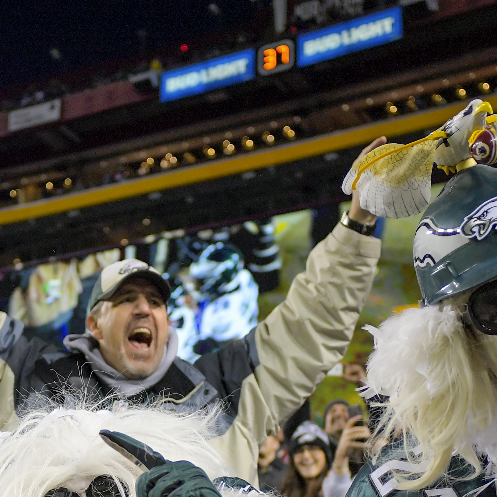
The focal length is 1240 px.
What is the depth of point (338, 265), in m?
2.774
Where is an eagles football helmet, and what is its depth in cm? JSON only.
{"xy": [489, 229], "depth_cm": 175.1}
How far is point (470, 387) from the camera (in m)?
1.796
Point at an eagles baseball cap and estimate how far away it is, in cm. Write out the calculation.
Location: (123, 275)
Edge pixels: (93, 287), (161, 275)
Size in the image = sqrt((161 - 93)^2 + (287 - 275)^2) = 69 px
Real size: about 15.7 cm
Depth = focal length * real size / size in the image = 1240 * 15.7 / 69 = 282.1 cm
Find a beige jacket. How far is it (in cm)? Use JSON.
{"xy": [259, 394], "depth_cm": 278.4}
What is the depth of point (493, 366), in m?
1.809
